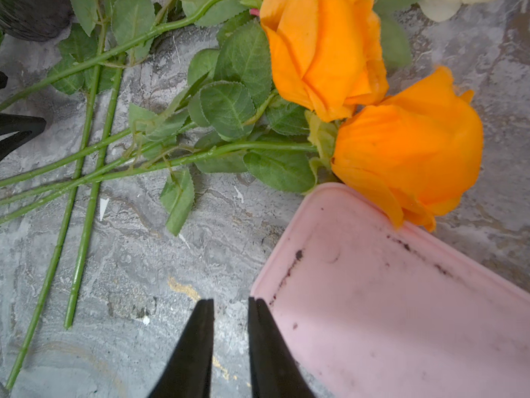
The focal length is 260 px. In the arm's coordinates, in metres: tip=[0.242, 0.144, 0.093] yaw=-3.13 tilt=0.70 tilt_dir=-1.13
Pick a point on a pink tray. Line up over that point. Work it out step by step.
Pink tray: at (398, 320)
Spot straight below the gripper: (266, 276)
Offset right in the picture: about 0.065 m
Offset up in the picture: about -0.014 m
Picture right, in the arm's axes = (cos(yaw), sin(yaw)) = (cos(-3.13), sin(-3.13)) = (-1.000, -0.012)
Picture up, in the arm's axes = (-sin(yaw), cos(yaw)) = (0.012, -1.000)
Move = offset right * picture right + offset up * picture up = 0.065 * (-1.000, -0.012) + (-0.014) * (0.012, -1.000) = (-0.065, 0.013) m
Target = tip + move = (0.242, 0.144) + (-0.065, 0.013) = (0.177, 0.157) m
Length of the move = sqrt((-0.065)^2 + 0.013^2) = 0.066 m
Lined up before moving (within 0.02 m)? 0.066 >= 0.02, so no
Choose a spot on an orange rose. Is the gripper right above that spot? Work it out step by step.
Orange rose: at (408, 151)
Spot straight below the gripper: (266, 276)
Offset right in the picture: about 0.069 m
Offset up in the picture: about 0.058 m
Picture right, in the arm's axes = (cos(yaw), sin(yaw)) = (cos(-3.13), sin(-3.13)) = (-1.000, -0.012)
Picture up, in the arm's axes = (-sin(yaw), cos(yaw)) = (0.012, -1.000)
Move = offset right * picture right + offset up * picture up = 0.069 * (-1.000, -0.012) + 0.058 * (0.012, -1.000) = (-0.068, -0.059) m
Target = tip + move = (0.242, 0.144) + (-0.068, -0.059) = (0.174, 0.085) m
Length of the move = sqrt((-0.068)^2 + (-0.059)^2) = 0.090 m
Lined up (within 0.02 m)? 0.090 >= 0.02, so no
